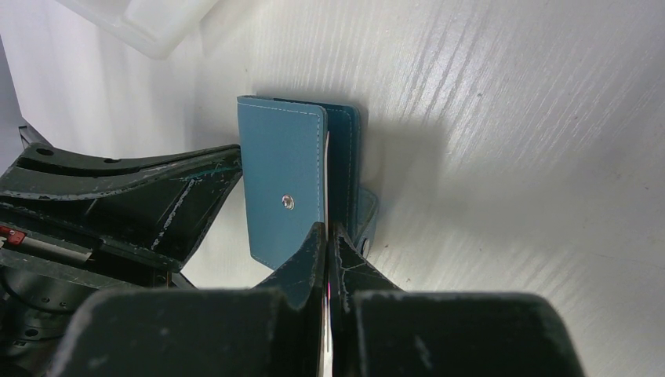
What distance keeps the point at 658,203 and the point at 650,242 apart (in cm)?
1.4

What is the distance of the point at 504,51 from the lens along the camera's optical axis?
0.398 feet

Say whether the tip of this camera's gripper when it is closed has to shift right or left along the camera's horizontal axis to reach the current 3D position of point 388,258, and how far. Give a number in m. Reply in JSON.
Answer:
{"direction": "right", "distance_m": 0.032}

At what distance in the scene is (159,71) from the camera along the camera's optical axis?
0.859ft

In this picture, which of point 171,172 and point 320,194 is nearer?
point 320,194

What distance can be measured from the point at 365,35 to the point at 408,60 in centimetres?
2.4

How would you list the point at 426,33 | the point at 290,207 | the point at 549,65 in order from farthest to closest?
the point at 290,207 → the point at 426,33 → the point at 549,65

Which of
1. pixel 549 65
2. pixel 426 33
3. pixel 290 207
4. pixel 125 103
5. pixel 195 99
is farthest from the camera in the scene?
pixel 125 103

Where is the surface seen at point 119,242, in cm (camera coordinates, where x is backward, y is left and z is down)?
(-19.0, 11.9, 3.0)

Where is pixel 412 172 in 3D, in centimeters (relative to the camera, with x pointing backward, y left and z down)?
(-15.8, -3.8, -0.8)

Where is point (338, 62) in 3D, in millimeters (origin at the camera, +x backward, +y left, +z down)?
(-164, -4, -62)

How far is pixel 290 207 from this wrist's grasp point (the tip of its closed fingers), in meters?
0.042

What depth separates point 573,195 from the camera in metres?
0.121

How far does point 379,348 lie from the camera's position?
0.031 metres

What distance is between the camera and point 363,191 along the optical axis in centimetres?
17.5

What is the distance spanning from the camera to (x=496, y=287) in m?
0.149

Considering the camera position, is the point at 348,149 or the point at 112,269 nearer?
the point at 348,149

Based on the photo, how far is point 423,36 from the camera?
0.137 m

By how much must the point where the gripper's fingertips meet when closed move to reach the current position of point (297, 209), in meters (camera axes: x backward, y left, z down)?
(-0.033, 0.016, -0.006)

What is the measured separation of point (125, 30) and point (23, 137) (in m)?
0.578

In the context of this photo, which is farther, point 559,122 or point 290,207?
point 290,207

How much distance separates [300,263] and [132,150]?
31.0 centimetres

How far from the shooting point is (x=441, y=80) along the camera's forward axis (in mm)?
137

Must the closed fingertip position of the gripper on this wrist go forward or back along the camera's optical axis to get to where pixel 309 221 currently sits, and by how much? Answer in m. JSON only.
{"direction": "forward", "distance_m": 0.029}

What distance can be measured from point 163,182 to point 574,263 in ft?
0.674

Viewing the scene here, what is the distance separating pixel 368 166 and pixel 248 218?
91 millimetres

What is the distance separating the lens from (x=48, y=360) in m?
0.209
